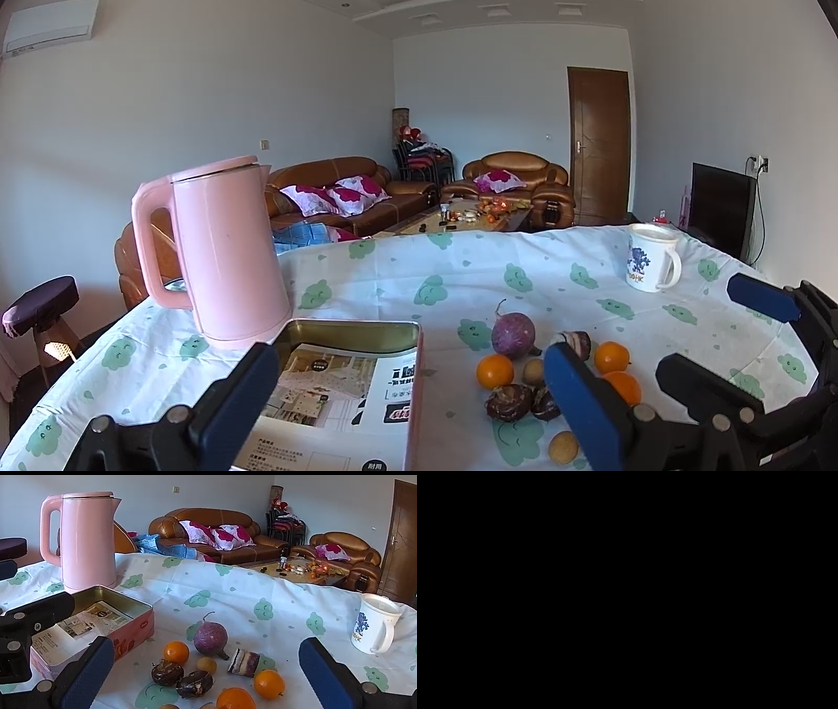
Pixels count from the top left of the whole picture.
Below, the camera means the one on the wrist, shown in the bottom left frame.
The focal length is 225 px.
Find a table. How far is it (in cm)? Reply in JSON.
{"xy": [277, 589], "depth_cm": 50.0}
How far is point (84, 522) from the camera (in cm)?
41.8
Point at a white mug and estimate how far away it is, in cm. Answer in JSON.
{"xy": [373, 629], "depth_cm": 31.9}
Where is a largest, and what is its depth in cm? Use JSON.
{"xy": [236, 708], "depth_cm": 18.8}
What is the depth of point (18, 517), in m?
1.694
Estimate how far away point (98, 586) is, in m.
0.404
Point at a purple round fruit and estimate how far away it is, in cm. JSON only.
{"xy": [210, 639], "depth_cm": 30.4}
